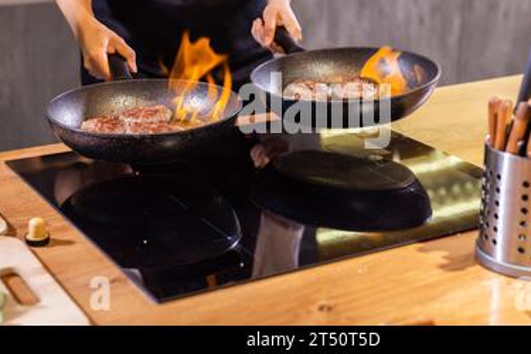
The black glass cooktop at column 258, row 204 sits 1.96 meters from the camera.
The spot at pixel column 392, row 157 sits 2.14 meters from the camera.
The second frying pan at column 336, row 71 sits 2.29 meters from the camera.
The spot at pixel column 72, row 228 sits 1.89 meters from the camera.
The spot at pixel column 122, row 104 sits 2.16 meters from the camera.
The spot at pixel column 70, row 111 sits 2.11 meters from the camera.
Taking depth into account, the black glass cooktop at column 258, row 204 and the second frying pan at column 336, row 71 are 0.39 meters apart.
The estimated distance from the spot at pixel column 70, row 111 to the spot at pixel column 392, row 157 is 0.47 meters.
